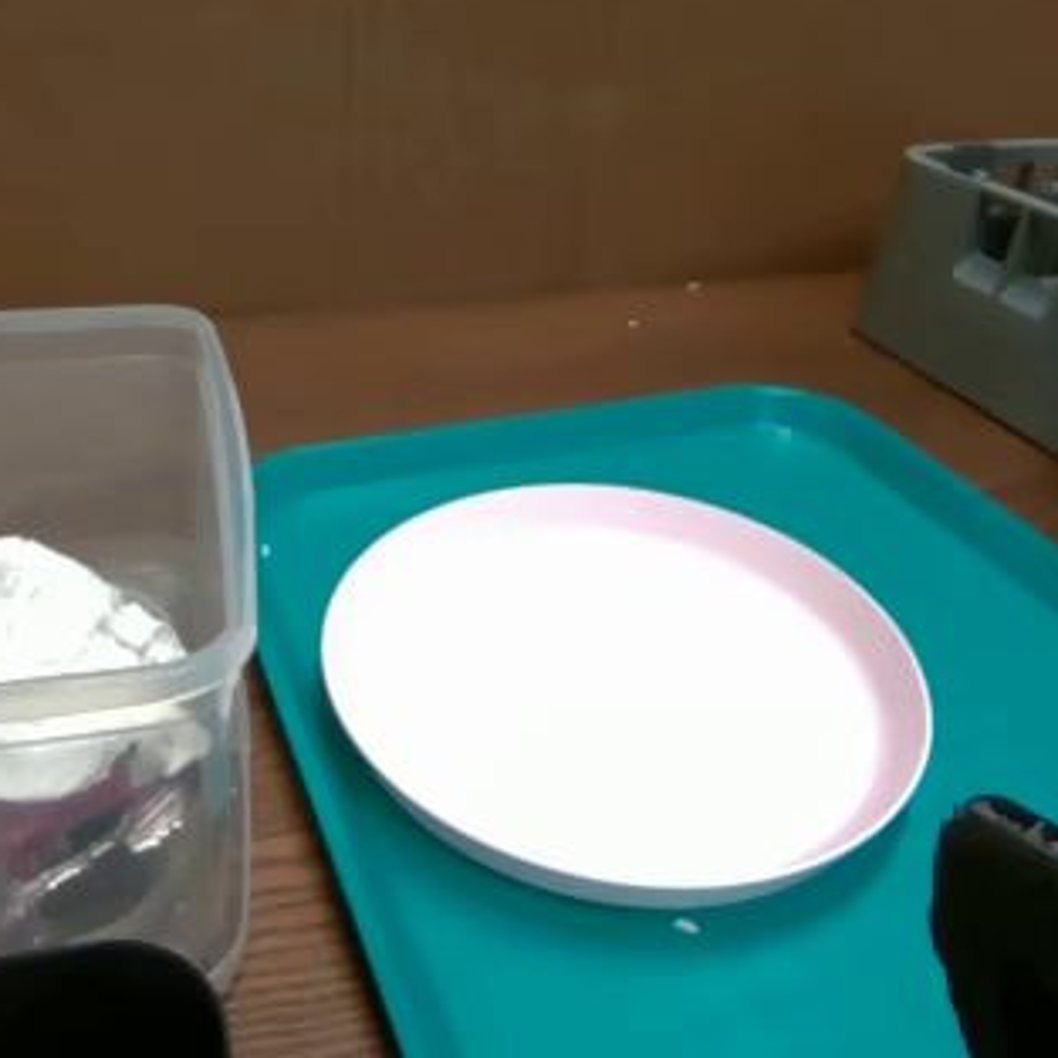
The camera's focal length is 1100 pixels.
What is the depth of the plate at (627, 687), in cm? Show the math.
Real span ≈ 18.2 cm
Edge pixels: (325, 621), (921, 770)
Span in pixels = √((921 - 325)² + (770 - 621)²) = 614 px
Depth = focal length × real span / span in pixels = 1100 × 18.2 / 614 = 32.6 cm
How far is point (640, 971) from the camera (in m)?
0.272
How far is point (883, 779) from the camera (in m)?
0.315
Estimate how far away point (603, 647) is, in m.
0.373
